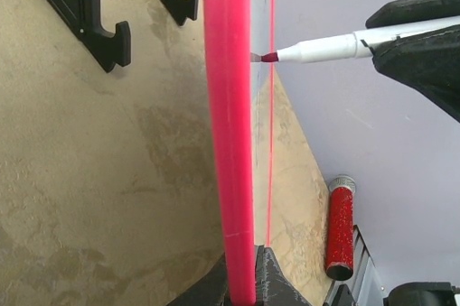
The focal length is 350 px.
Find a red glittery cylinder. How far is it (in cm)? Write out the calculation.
Pixel: (342, 187)
Opposite edges: (328, 227), (352, 228)
Apparent span = √((352 − 328)² + (228 − 227)²) = 24 px
True span ≈ 4.0 cm
Distance = focal length × true span ÷ apparent span = 350 × 4.0 ÷ 24 = 58.3 cm
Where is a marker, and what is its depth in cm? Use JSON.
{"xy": [358, 44], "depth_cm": 12.9}
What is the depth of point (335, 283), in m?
0.527
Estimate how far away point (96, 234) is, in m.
0.221
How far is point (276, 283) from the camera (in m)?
0.096
